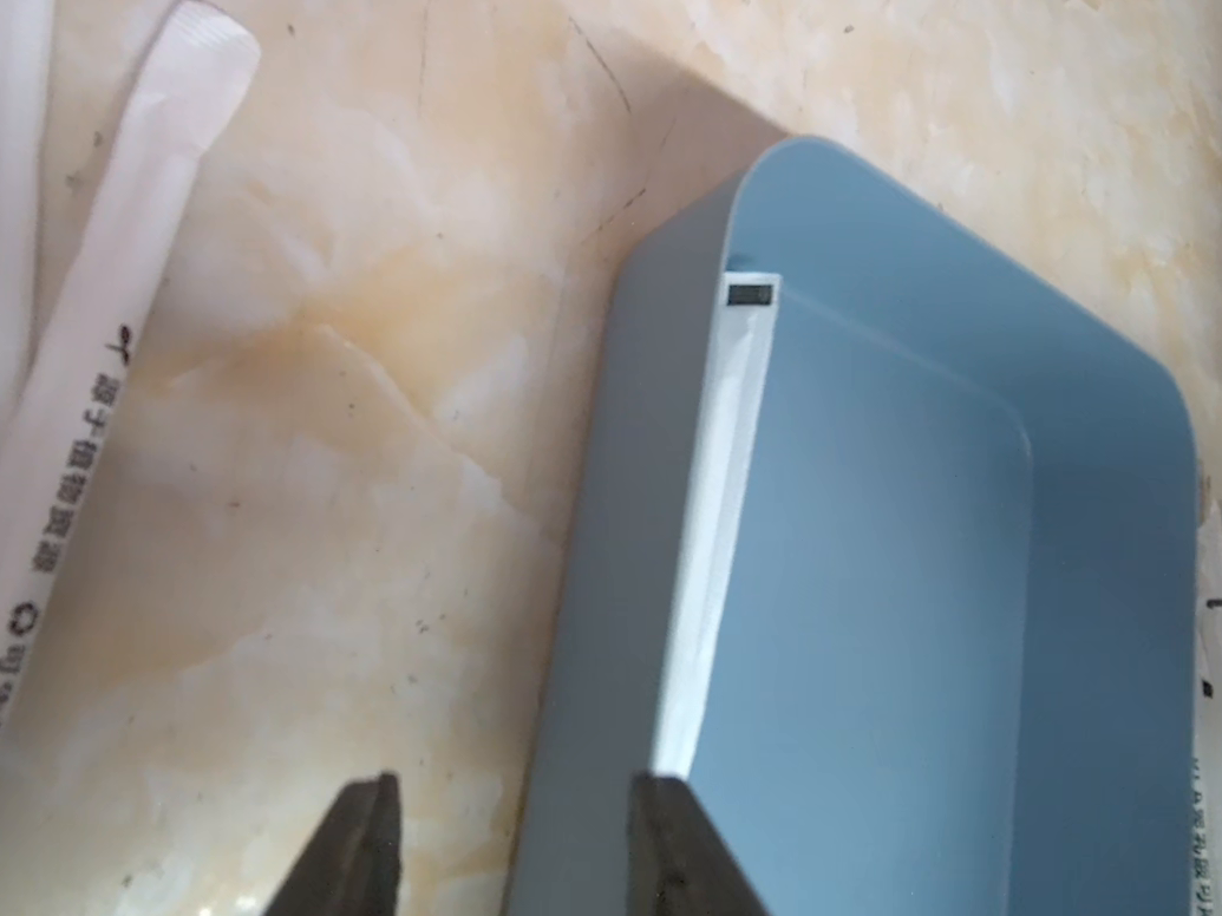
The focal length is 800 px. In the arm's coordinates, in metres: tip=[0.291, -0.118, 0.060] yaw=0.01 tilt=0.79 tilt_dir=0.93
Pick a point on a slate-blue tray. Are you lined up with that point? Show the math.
Slate-blue tray: at (940, 766)
Where the gripper would land if lowered vertically: (355, 720)
Gap right in the image ≈ 0.164 m
Gap up in the image ≈ -0.034 m
Image right, in the arm's axes = (cos(yaw), sin(yaw)) = (cos(0.01), sin(0.01)) = (1.000, 0.010)
Image up, in the arm's axes = (-sin(yaw), cos(yaw)) = (-0.010, 1.000)
Move = gap right * image right + gap up * image up = 0.164 * (1.000, 0.010) + (-0.034) * (-0.010, 1.000) = (0.164, -0.032) m
Target = tip + move = (0.291, -0.118) + (0.164, -0.032) = (0.455, -0.150) m
Distance to move = sqrt(0.164^2 + (-0.032)^2) = 0.167 m
Lined up (within 0.02 m)? 0.167 >= 0.02, so no
